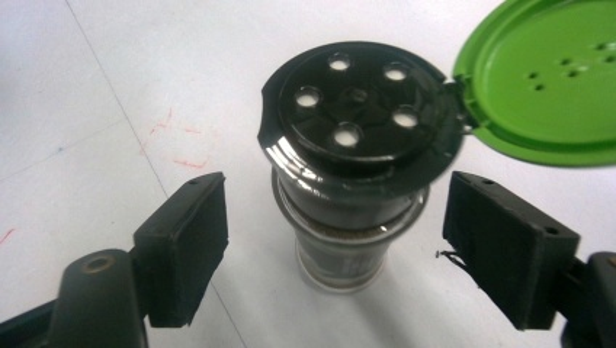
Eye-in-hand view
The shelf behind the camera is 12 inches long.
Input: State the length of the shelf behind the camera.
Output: 12 inches
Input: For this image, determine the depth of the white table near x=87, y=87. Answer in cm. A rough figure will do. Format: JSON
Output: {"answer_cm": 22}
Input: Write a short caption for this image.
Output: A robot gripper poised around an open spice shaker.
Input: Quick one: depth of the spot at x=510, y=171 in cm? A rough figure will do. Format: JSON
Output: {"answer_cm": 17}
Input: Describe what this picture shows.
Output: A clear shaker with a black perforated top and an open green lid stands on a white surface between two black gripper fingers.
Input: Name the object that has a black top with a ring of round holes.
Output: A shaker, like a spice jar
